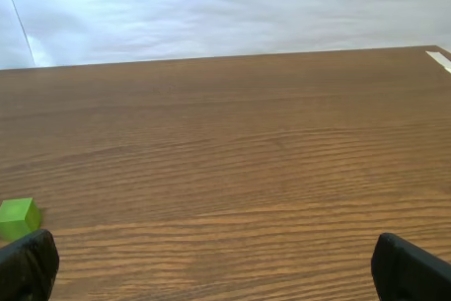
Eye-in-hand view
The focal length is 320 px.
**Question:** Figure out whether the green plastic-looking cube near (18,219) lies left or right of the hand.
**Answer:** Confirmed: left.

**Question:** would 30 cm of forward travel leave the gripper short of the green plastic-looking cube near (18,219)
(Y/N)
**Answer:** N.

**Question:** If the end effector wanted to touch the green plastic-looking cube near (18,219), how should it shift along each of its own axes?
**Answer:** It's 17.6 cm to the left, 11.5 cm down and 14.6 cm forward in the gripper's frame.

